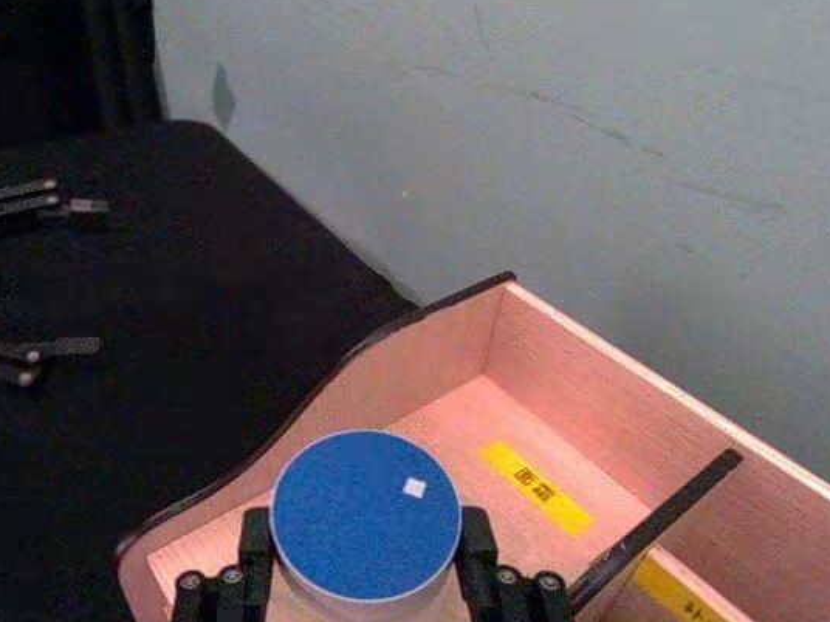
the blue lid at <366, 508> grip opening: 2 inches
